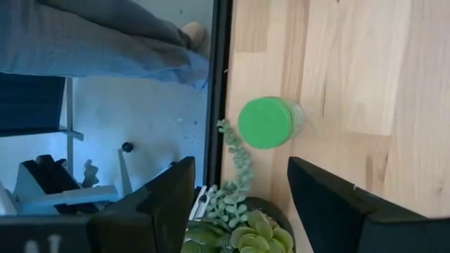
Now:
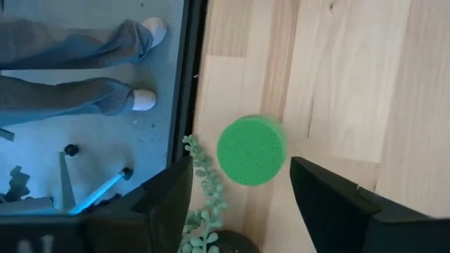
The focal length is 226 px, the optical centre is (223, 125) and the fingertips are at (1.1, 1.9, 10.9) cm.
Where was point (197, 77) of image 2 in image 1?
[227, 72]
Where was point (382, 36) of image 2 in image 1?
[388, 20]
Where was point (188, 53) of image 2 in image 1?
[218, 52]
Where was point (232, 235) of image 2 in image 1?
[259, 201]
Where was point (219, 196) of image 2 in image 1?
[247, 168]
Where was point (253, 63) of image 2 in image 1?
[272, 55]
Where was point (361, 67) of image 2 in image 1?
[369, 50]
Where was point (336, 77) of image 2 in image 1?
[345, 61]
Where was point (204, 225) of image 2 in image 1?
[235, 190]
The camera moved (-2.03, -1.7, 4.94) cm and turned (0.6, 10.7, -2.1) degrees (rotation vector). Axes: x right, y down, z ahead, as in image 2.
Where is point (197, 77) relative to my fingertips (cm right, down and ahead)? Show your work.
In image 1: (227, 72)
Lens distortion: small
Corrected for the turn = (227, 72) rotated by (-0.6, -10.7, 2.1) degrees = (186, 73)
Disparity in x = 186 - 197 = -11 px
Pixels from centre = 186 - 223 = -37 px
Depth = (focal length * move right - pixels from centre * move ahead) / disparity = (226 * (-2.03) - (-37) * 4.94) / (-11) = (-458.78 - (-182.78)) / (-11) = -276 / (-11) = 25.1 cm
Right of the camera = (x - centre x) * depth / focal length = (197 - 223) * 25.1 / 226 = -2.9 cm
Down from the camera = (y - centre y) * depth / focal length = (77 - 125) * 25.1 / 226 = -5.3 cm
Offset = (right, down, depth) - fingertips = (-2.9, -5.3, 25.1) - (1.1, 1.9, 10.9) = (-4.0, -7.2, 14.2) cm
Between the fingers? no
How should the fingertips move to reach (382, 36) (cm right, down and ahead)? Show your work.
In image 1: (388, 20)
Lens distortion: small
Corrected for the turn = (388, 20) rotated by (-0.6, -10.7, 2.1) degrees = (333, 39)
Disparity in x = 333 - 382 = -49 px
Pixels from centre = 333 - 223 = 110 px
Depth = (focal length * move right - pixels from centre * move ahead) / disparity = (226 * (-2.03) - 110 * 4.94) / (-49) = (-458.78 - 543.4) / (-49) = -1002.18 / (-49) = 20.5 cm
Right of the camera ≈ 14.7 cm
Down from the camera ≈ -8.1 cm
Offset = (right, down, depth) - fingertips = (14.7, -8.1, 20.5) - (1.1, 1.9, 10.9) = (13.6, -10.0, 9.6) cm
Between the fingers? no
